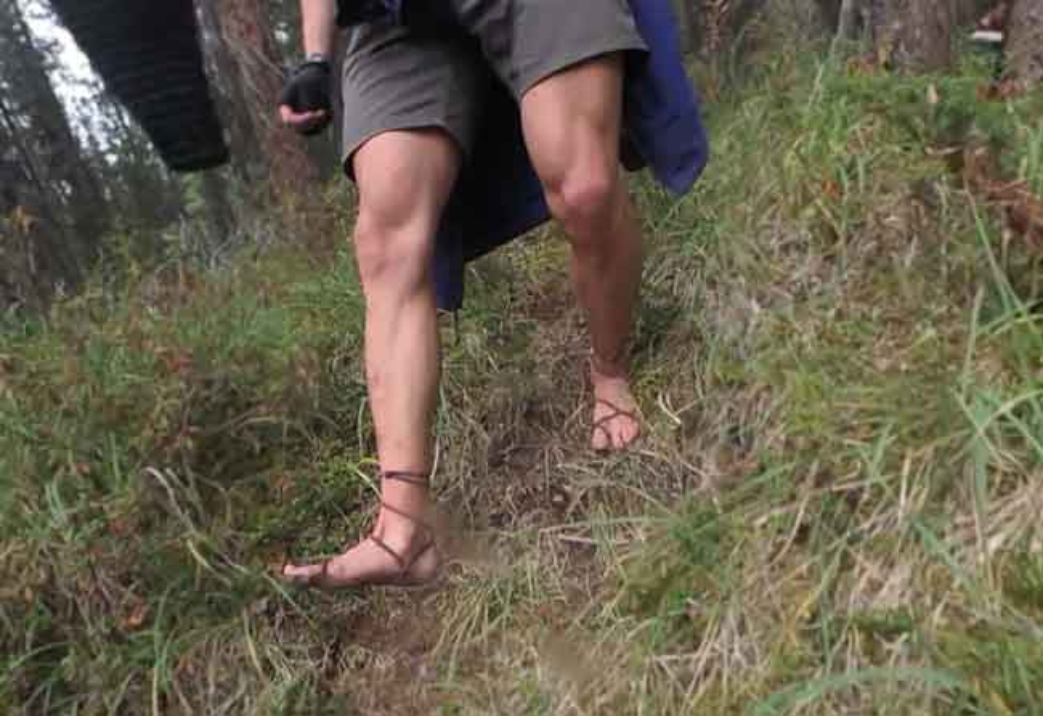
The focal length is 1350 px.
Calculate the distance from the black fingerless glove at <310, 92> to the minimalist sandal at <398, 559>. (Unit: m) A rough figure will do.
0.8
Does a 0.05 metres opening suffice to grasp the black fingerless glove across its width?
no
